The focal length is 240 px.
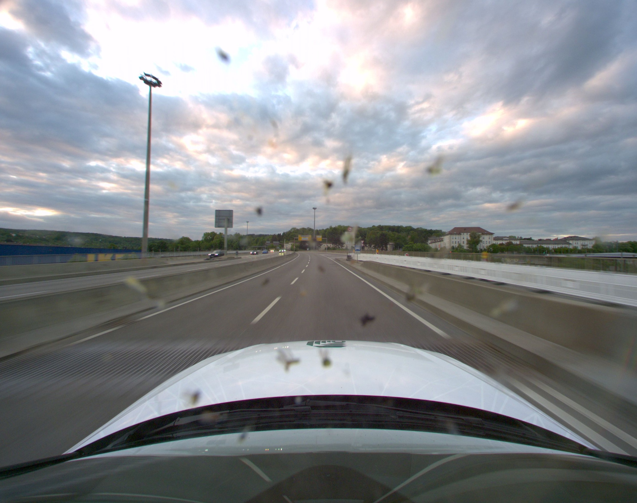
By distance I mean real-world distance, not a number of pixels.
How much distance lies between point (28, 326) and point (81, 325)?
0.73 m

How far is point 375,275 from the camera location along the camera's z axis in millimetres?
12577

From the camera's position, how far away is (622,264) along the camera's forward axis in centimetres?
1317

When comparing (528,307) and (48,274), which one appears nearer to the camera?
(528,307)

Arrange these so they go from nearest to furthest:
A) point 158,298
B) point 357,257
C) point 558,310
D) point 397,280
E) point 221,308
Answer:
point 558,310 < point 221,308 < point 158,298 < point 397,280 < point 357,257

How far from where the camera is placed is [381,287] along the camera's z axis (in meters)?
9.77

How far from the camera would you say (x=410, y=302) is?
23.1 ft

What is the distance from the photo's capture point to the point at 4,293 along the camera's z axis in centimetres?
846

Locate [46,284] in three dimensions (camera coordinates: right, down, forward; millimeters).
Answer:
(-12609, 1550, 10864)

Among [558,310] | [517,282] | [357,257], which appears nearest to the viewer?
[558,310]

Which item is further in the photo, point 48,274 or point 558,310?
point 48,274

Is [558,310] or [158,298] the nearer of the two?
[558,310]

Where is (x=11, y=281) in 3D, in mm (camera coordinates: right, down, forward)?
(-14367, 1444, 10995)

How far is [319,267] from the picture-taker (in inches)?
894

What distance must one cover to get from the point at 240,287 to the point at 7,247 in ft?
210

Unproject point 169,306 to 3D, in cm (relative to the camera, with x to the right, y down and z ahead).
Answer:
(-453, 165, 703)

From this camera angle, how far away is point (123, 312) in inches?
236

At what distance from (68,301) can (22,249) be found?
66728 millimetres

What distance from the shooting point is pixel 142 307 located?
660cm

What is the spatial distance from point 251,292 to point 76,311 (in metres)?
4.79

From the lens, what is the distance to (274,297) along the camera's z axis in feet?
26.9

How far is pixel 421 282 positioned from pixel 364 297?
2.08 m

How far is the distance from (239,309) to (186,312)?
1.32 metres
